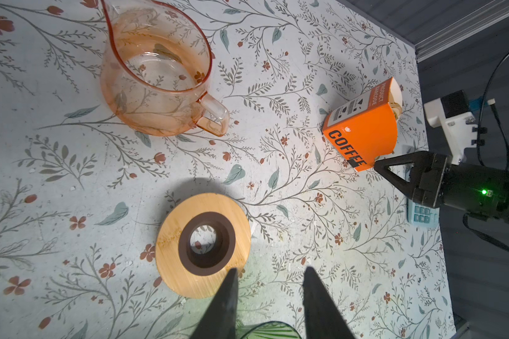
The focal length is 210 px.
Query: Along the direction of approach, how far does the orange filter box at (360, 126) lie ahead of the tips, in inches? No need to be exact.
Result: Approximately 9 in.
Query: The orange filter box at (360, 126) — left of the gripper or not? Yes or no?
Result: No
